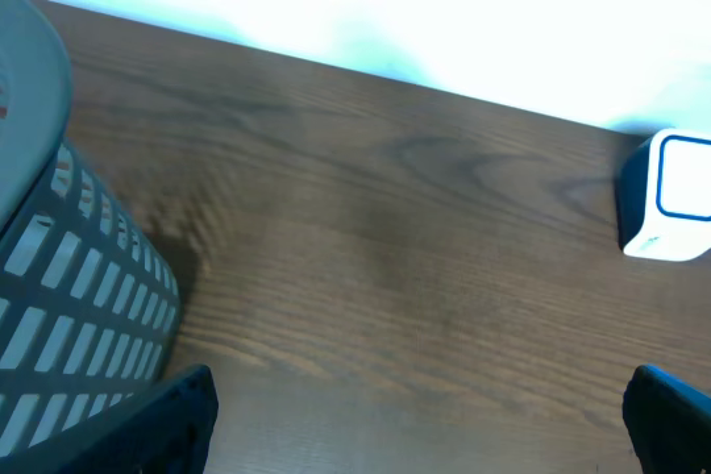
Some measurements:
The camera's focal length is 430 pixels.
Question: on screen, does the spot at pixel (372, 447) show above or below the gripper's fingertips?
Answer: below

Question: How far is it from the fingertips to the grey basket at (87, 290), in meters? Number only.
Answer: 0.219

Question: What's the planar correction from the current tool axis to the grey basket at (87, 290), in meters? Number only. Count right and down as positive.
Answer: (-0.176, 0.052)

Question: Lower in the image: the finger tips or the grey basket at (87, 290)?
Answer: the finger tips

